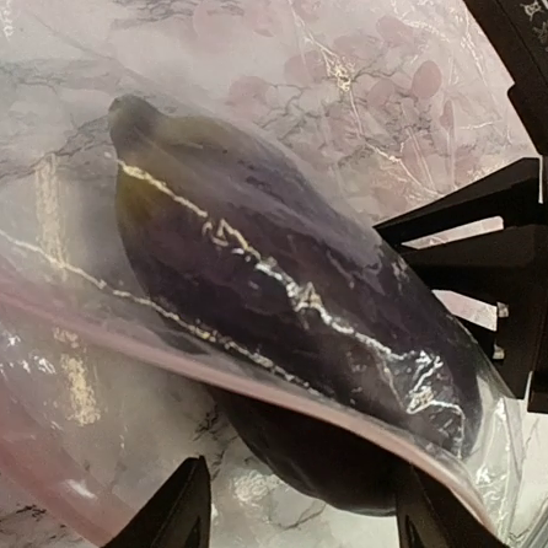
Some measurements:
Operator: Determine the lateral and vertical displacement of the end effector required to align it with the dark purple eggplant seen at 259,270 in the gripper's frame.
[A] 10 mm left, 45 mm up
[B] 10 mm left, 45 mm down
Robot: [A] 10 mm left, 45 mm up
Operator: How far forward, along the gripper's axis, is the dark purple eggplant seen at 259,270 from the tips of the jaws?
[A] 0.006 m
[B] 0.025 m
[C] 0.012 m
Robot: [B] 0.025 m
